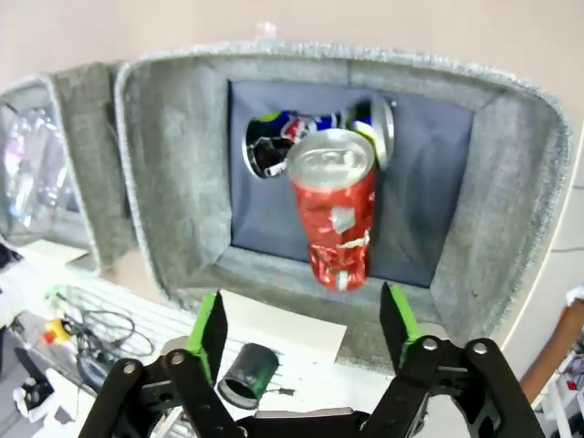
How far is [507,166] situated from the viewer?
19.5 cm

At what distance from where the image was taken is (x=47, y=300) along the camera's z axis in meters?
0.68

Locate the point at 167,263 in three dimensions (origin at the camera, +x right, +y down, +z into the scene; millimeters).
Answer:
(-117, 36, 294)

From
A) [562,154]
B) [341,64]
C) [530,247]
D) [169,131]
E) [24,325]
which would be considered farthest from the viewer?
[24,325]

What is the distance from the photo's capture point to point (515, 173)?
0.620ft

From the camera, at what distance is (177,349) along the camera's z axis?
98 millimetres

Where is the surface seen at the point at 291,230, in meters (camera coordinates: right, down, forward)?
(-0.001, 0.005, 0.309)

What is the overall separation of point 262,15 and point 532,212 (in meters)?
0.26

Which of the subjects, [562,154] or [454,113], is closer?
[562,154]

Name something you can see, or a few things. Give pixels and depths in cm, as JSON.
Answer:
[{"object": "red can", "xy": [333, 220], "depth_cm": 23.2}]

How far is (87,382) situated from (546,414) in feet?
6.42

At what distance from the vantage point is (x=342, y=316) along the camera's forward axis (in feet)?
0.95

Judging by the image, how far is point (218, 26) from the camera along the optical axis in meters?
0.26

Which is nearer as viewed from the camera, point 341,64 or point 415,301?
point 341,64

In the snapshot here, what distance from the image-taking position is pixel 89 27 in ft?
0.97

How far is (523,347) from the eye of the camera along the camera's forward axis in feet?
3.88

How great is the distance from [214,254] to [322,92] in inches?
7.57

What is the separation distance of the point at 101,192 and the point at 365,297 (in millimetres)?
276
